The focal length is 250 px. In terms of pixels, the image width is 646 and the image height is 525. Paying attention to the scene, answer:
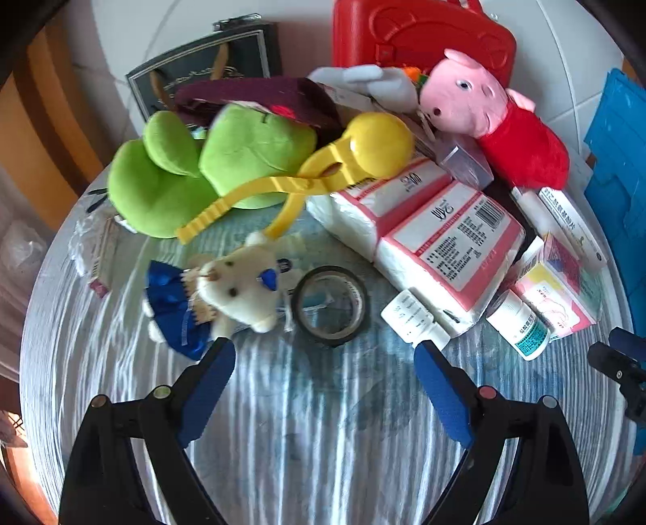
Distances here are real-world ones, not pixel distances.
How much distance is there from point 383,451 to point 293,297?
0.128m

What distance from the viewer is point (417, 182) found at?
0.178 meters

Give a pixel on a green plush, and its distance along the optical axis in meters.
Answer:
(194, 169), 0.166 meters

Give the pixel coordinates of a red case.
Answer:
[420,36]

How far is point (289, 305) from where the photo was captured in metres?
0.175

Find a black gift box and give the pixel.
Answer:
(210, 76)

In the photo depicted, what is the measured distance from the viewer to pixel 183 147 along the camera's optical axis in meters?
0.154

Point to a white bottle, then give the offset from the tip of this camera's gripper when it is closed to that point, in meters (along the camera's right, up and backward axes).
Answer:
(416, 318), offset (0.062, 0.005, -0.024)

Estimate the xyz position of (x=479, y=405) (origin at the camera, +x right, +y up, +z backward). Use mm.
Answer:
(53, -44, -62)

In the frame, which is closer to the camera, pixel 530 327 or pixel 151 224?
pixel 530 327

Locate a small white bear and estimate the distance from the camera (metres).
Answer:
[229,291], 0.136 metres

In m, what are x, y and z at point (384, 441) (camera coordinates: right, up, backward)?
(0.042, -0.114, -0.136)

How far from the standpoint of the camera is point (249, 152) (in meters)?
0.152

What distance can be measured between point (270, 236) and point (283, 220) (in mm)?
15

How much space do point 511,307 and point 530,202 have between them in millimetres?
135

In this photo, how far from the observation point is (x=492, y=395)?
64 millimetres

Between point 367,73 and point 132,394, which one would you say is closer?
point 132,394

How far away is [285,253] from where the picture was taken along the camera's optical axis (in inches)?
7.57

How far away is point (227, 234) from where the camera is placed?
0.228 m

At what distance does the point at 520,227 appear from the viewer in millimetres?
157

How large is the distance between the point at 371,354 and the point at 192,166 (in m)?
0.198

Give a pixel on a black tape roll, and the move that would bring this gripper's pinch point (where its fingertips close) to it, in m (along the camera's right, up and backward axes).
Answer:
[330, 305], offset (0.006, 0.011, -0.054)

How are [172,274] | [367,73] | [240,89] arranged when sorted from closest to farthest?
[240,89], [172,274], [367,73]
